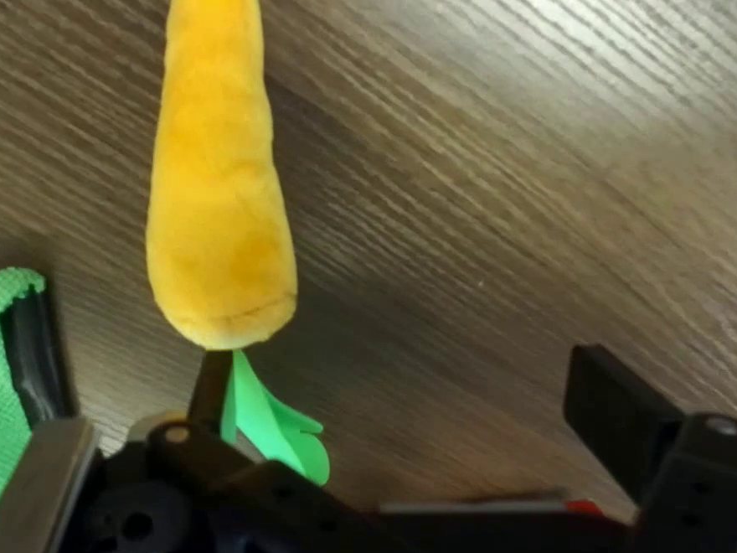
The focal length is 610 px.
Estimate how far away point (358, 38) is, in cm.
17.2
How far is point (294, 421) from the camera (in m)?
0.192
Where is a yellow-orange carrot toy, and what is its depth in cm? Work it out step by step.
Position in the image: (219, 226)
Edges: (146, 257), (291, 235)
Span in the image = √((291 − 146)² + (257 − 235)²) = 147 px
Actual span ≈ 3.9 cm
Depth = focal length × actual span / span in the image = 610 × 3.9 / 147 = 16.2 cm
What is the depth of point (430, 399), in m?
0.218
